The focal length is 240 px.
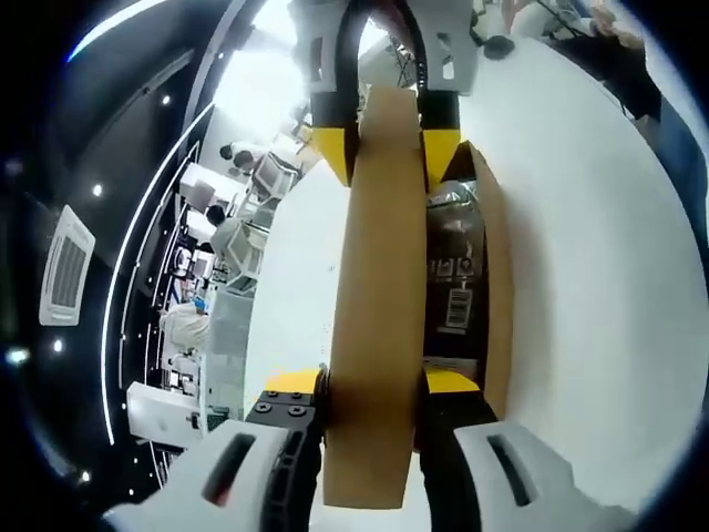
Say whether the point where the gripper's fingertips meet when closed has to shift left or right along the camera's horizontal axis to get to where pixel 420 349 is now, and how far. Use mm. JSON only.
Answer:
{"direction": "right", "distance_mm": 27}

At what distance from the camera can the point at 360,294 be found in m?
0.109

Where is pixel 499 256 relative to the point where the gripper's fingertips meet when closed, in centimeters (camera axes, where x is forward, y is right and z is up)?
(6.1, 12.1, 6.2)

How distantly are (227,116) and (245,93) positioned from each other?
70.4 cm

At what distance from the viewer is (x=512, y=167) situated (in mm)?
243

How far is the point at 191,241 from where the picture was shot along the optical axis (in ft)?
8.359

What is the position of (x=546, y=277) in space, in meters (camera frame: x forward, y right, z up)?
(0.186, 0.184, -0.008)

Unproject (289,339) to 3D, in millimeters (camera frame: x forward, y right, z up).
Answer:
(551, -195, -176)

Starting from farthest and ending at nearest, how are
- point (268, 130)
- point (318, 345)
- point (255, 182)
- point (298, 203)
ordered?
point (268, 130) → point (255, 182) → point (298, 203) → point (318, 345)

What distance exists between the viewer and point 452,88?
84mm

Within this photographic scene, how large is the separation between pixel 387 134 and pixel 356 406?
0.162 m

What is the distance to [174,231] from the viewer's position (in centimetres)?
403.4

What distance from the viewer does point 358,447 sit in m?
0.085

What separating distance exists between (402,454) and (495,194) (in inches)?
9.98

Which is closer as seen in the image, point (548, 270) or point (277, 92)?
point (548, 270)

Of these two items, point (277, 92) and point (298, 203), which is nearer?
point (298, 203)

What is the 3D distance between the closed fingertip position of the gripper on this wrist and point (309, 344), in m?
0.384

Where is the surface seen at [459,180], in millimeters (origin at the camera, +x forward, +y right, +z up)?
(222, 99, 96)

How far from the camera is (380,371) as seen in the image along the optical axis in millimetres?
98

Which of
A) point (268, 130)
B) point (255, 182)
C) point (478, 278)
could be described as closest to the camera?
point (478, 278)

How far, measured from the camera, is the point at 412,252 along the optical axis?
0.375 feet

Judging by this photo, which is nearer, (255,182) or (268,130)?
(255,182)

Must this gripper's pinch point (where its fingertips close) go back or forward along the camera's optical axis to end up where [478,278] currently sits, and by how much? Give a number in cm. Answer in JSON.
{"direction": "forward", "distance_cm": 6.0}

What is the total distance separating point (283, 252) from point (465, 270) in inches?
27.46

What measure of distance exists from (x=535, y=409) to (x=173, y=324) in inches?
107.93

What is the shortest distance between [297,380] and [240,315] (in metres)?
1.151

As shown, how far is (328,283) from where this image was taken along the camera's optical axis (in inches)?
19.08
